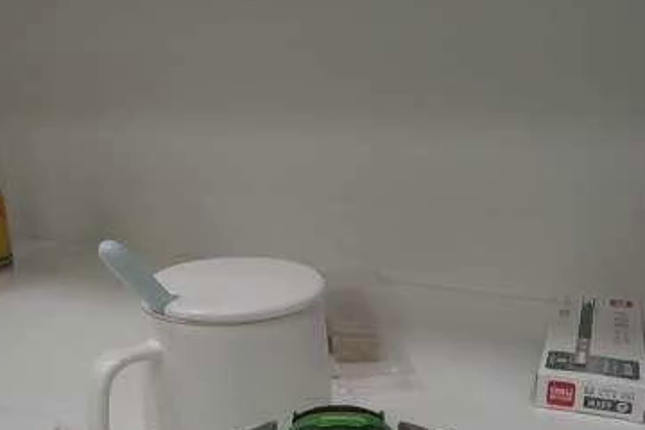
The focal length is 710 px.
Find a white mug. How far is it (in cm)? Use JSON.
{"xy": [235, 357], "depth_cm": 29.5}
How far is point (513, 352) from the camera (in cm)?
47.5
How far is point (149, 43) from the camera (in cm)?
66.9
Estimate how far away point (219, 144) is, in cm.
66.7
